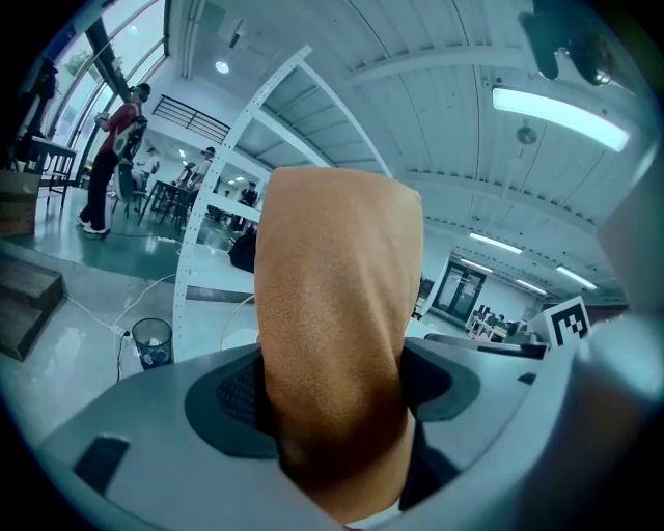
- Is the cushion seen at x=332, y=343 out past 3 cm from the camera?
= yep
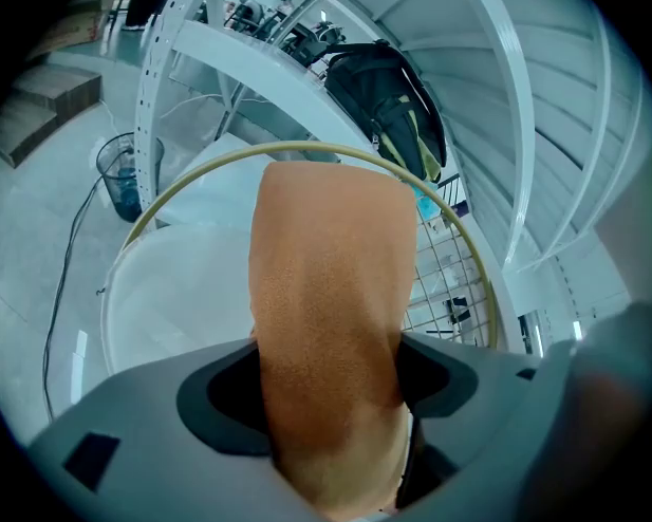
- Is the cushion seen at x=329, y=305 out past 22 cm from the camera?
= nope
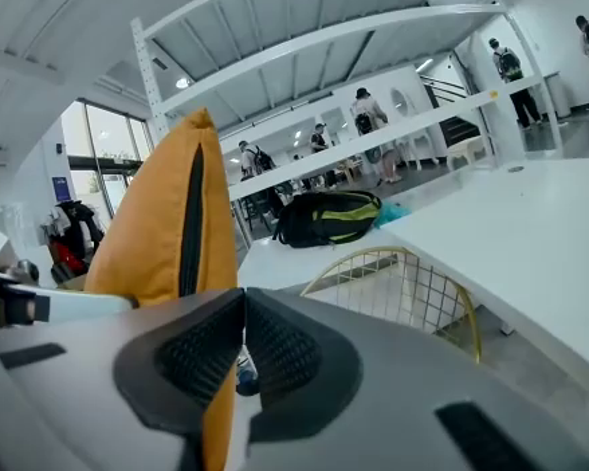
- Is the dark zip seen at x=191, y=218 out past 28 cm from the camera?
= nope
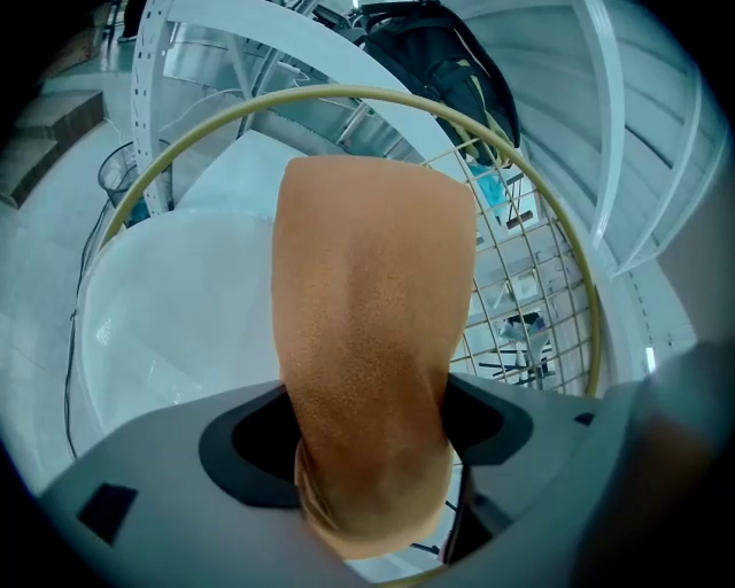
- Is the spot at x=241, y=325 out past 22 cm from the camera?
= nope
